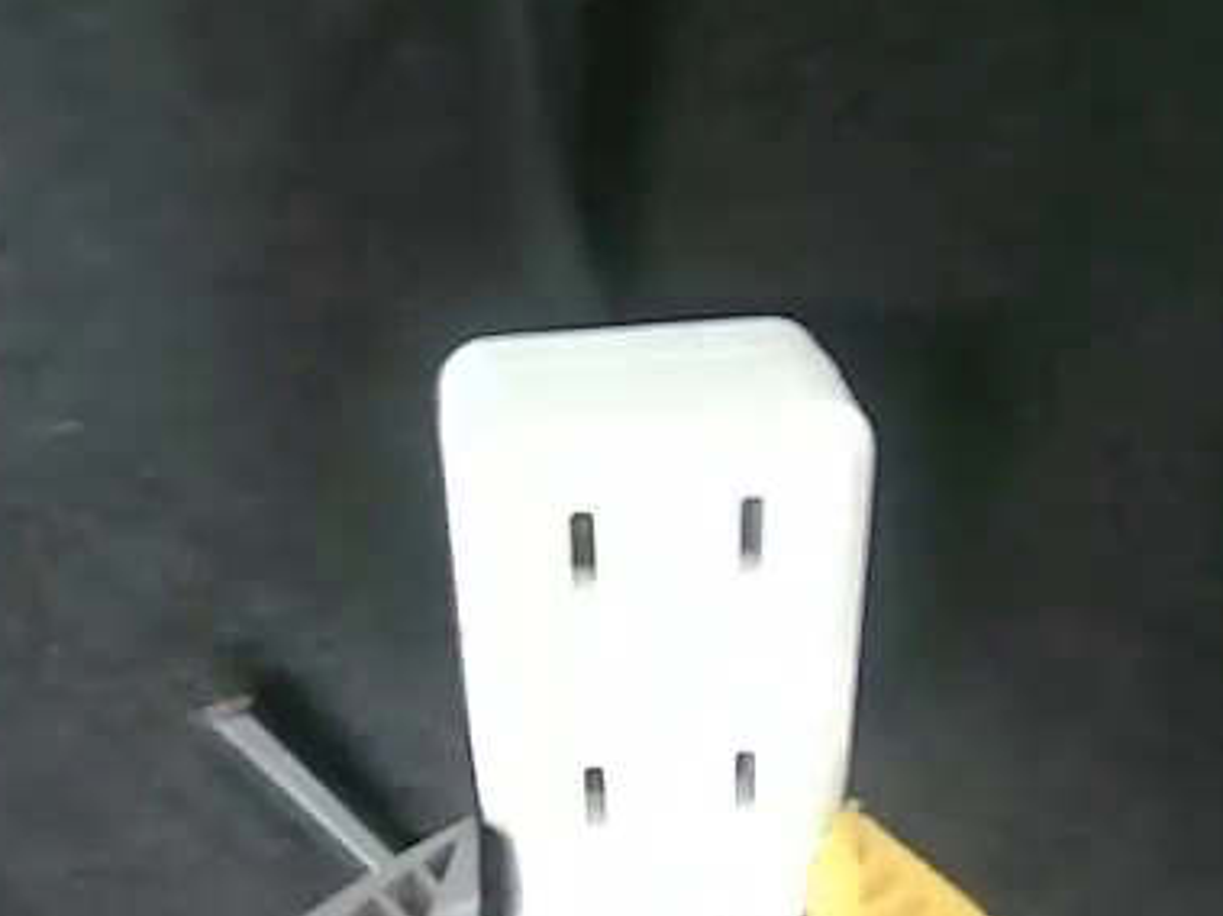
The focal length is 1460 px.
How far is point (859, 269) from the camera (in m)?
0.116
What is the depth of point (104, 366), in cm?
12.0
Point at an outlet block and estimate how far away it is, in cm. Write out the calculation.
Position in the image: (656, 598)
Opposite edges: (463, 659), (859, 626)
Apparent size = sqrt((859 - 463)**2 + (659 - 626)**2) = 397 px
Actual size ~ 2.8 cm
Distance = focal length * actual size / apparent size = 1460 * 2.8 / 397 = 10.3 cm
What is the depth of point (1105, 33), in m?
0.108
